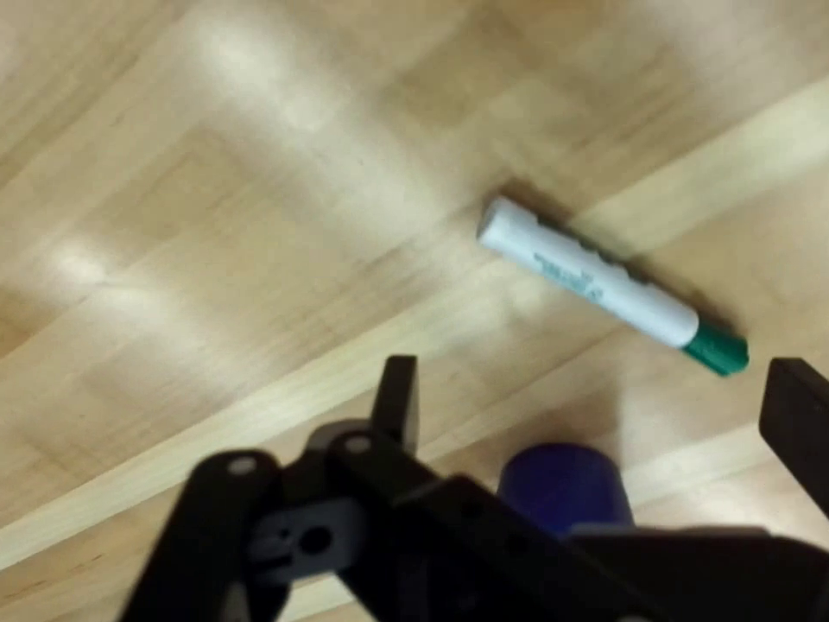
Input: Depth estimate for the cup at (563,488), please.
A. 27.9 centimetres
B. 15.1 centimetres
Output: A. 27.9 centimetres
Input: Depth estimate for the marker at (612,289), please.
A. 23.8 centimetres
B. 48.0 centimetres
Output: A. 23.8 centimetres
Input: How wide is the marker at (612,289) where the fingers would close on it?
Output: 1.7 centimetres.
